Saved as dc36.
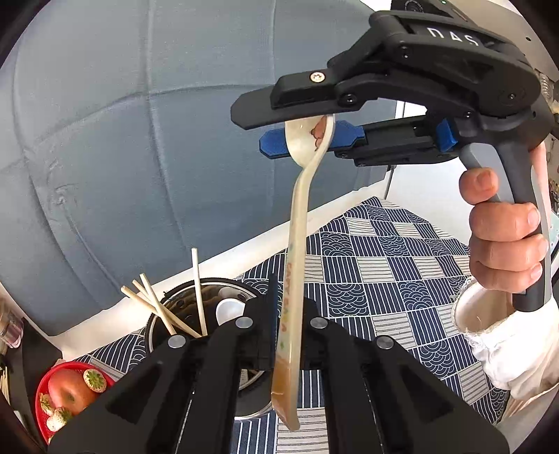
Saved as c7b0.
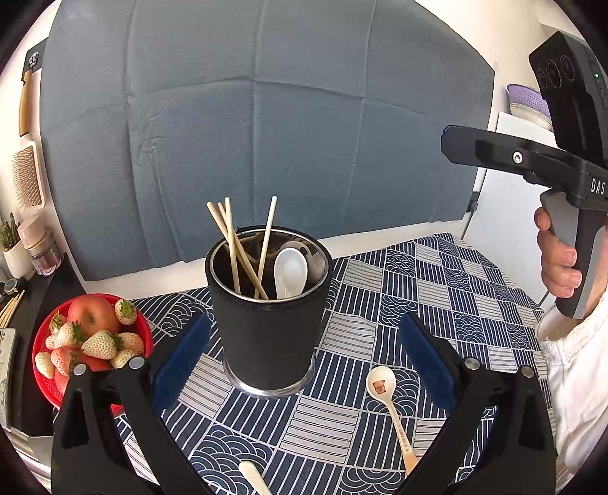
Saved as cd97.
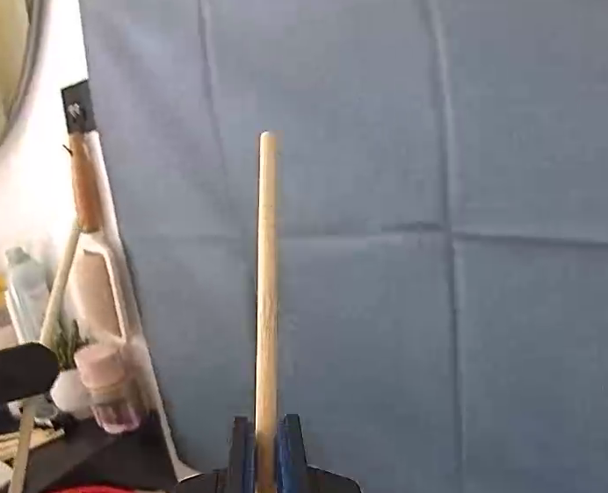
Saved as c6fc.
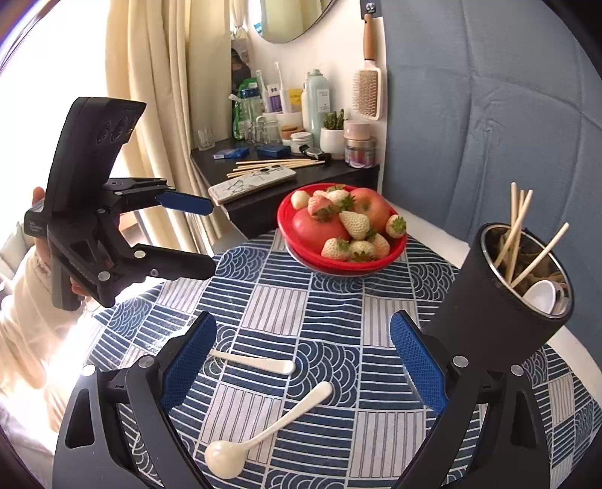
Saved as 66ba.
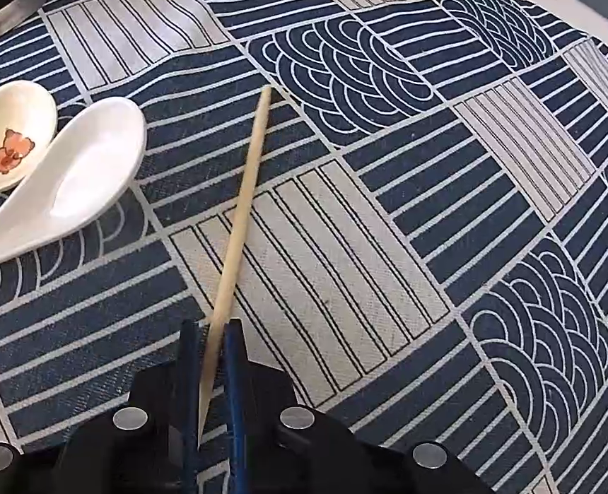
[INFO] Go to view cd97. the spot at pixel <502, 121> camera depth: 13.5 inches
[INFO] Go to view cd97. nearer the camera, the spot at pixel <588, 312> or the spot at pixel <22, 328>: the spot at pixel <588, 312>
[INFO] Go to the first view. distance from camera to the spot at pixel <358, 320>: 12.3 inches
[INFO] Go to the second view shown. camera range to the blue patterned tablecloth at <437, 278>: 17.7 inches
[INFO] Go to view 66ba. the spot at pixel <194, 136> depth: 6.2 inches
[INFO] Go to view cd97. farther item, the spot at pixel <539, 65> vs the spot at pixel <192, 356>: the spot at pixel <192, 356>
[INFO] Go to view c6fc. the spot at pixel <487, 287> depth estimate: 4.2 inches
